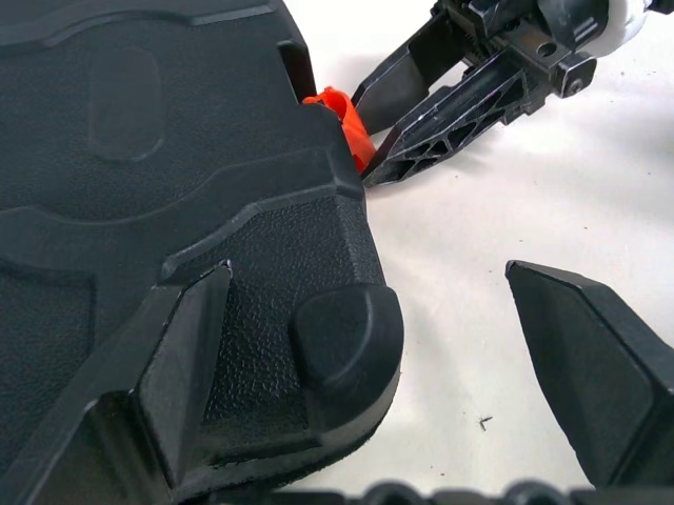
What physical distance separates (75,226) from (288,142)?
0.207 feet

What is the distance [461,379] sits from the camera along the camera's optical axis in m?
0.147

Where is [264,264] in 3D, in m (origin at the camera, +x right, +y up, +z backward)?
(-0.018, -0.002, -0.106)

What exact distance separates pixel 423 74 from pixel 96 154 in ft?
0.486

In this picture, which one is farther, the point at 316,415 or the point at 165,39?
the point at 165,39

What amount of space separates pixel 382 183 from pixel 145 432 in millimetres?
143

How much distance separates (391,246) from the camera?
178 mm

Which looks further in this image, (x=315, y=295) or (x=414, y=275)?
(x=414, y=275)

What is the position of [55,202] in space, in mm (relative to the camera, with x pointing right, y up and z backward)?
(-77, 15, -114)

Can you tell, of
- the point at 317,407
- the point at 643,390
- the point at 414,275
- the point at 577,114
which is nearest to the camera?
the point at 643,390

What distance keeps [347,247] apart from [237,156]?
0.045 metres

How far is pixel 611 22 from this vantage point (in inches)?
6.27

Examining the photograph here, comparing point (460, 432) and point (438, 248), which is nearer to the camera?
point (460, 432)

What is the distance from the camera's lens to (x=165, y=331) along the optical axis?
6.8 centimetres

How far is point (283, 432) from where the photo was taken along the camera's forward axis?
0.296 feet

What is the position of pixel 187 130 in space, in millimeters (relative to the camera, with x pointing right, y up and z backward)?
(-45, 39, -128)

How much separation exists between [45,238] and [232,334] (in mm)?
57

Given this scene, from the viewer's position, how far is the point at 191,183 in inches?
4.64

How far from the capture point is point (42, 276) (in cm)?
10.3

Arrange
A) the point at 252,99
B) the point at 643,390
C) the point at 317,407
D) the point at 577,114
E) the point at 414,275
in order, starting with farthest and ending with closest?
1. the point at 577,114
2. the point at 414,275
3. the point at 252,99
4. the point at 317,407
5. the point at 643,390

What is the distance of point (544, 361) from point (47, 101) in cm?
16.4

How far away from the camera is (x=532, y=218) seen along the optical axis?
18.7cm

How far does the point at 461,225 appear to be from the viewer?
184mm
